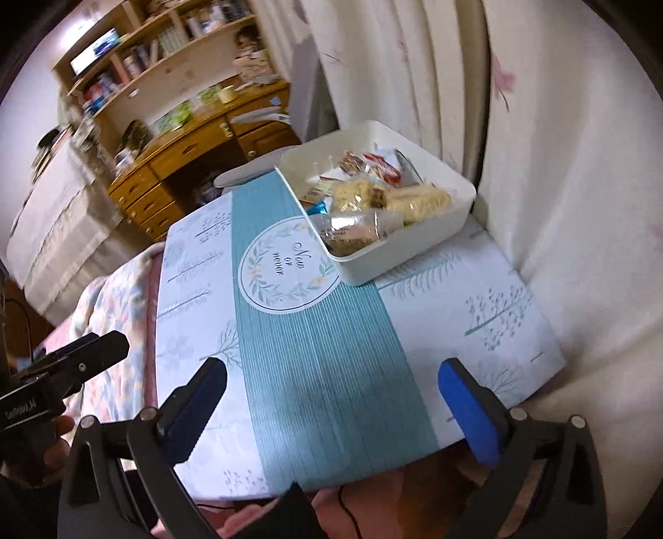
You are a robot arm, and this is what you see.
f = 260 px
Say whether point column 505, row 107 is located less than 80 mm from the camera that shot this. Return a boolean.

False

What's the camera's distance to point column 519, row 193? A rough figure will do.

248 mm.

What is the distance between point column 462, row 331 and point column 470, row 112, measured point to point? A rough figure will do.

315 mm.

